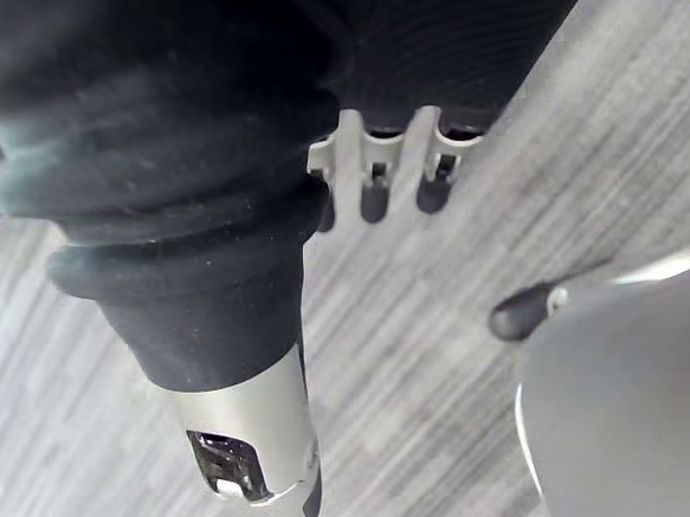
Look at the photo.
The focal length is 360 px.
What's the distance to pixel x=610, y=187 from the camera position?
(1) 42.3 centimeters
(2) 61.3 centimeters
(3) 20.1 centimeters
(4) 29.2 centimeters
(1) 42.3 centimeters
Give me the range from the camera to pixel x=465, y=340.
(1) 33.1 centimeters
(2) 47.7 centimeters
(2) 47.7 centimeters
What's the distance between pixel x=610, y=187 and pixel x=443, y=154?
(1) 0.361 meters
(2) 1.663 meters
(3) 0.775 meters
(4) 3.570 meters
(1) 0.361 meters
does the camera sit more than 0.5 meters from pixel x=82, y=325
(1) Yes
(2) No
(1) Yes
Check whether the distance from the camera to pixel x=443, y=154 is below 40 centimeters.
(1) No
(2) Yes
(2) Yes
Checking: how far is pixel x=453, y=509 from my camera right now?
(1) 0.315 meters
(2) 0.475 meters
(2) 0.475 meters
